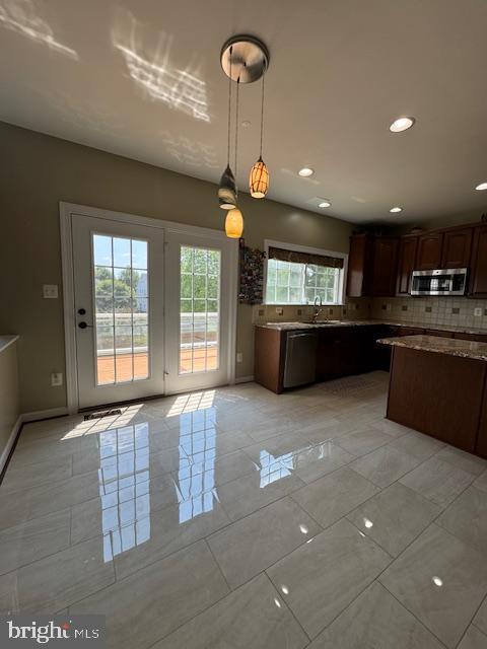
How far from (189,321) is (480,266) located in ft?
13.5

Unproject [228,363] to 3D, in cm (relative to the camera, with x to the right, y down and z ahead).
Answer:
(-20, 53, 364)

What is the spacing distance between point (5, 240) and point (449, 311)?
5.90 meters

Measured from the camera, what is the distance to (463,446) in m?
2.25

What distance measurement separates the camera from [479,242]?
3.75 meters

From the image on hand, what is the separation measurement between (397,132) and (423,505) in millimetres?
2724

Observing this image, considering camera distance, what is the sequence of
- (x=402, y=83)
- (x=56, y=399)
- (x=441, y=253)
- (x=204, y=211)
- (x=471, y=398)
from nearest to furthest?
(x=402, y=83), (x=471, y=398), (x=56, y=399), (x=204, y=211), (x=441, y=253)

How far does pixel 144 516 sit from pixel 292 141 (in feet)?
9.83

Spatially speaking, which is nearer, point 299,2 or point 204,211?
point 299,2

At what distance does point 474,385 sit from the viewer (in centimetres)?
219

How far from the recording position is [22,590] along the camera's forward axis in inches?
44.5

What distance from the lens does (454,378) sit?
2299 millimetres

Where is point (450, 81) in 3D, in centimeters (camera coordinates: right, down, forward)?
(127, -149, 163)

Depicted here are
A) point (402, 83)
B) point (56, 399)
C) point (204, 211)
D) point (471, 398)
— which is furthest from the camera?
point (204, 211)

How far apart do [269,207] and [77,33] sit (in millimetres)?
2671

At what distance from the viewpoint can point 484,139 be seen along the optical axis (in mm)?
2197

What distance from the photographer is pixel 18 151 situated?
2289 millimetres

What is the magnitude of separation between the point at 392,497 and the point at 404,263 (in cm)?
411

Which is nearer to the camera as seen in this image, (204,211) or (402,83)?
(402,83)

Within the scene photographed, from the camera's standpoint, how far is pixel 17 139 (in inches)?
89.7

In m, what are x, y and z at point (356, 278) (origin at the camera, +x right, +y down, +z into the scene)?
(2.03, -0.83, 4.77)

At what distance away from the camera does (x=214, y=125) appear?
2.13 meters
